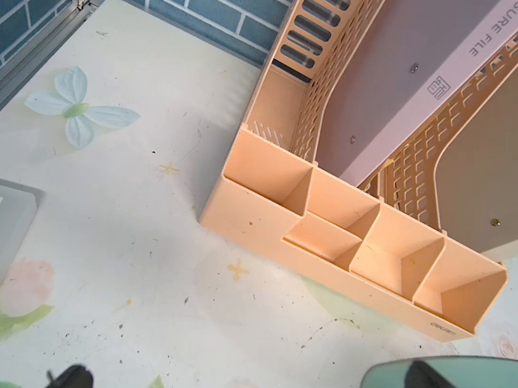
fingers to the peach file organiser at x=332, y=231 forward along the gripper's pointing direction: 22 cm
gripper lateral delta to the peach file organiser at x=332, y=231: 9 cm right
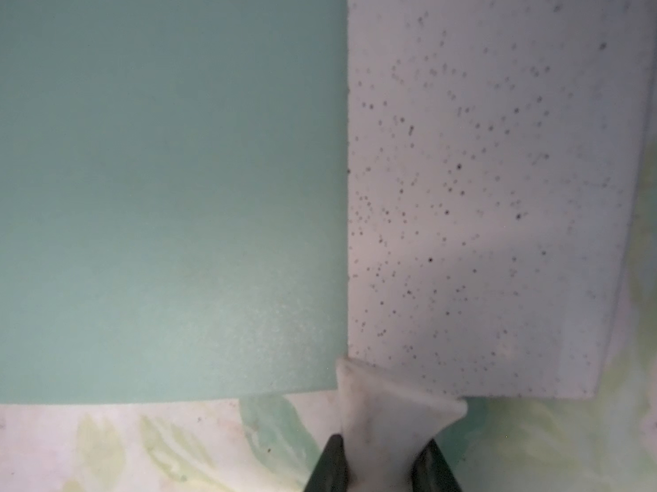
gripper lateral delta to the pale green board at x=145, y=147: 6 cm left
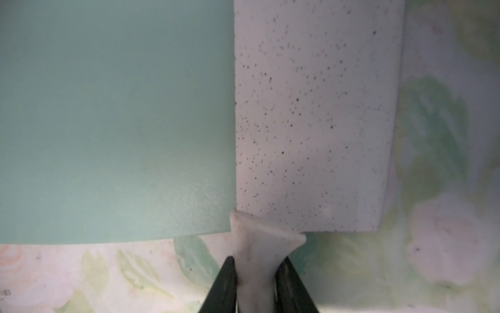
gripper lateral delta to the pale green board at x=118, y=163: 7 cm left
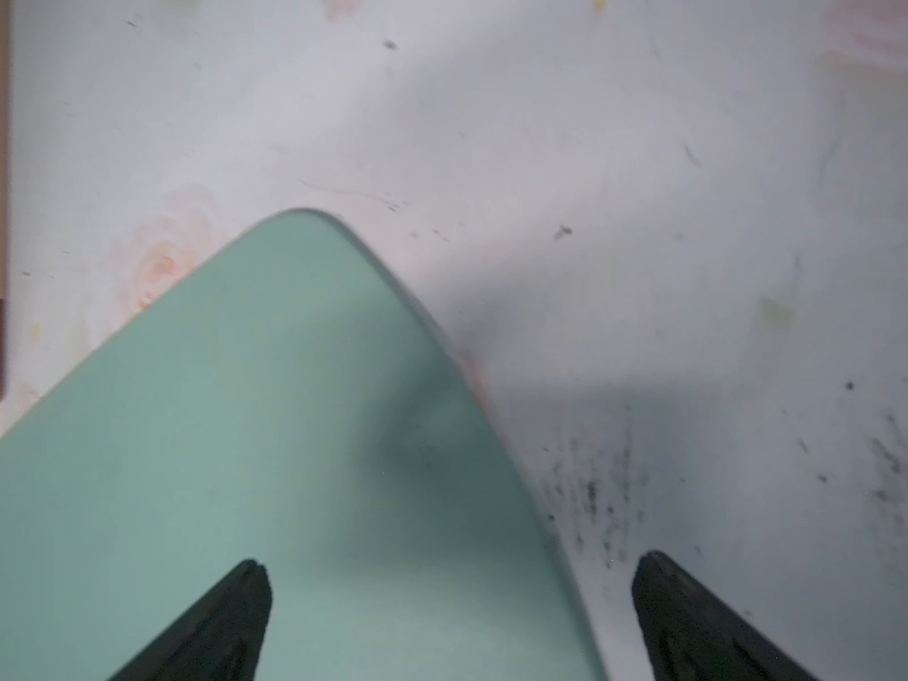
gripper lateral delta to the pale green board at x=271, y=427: 7 cm left
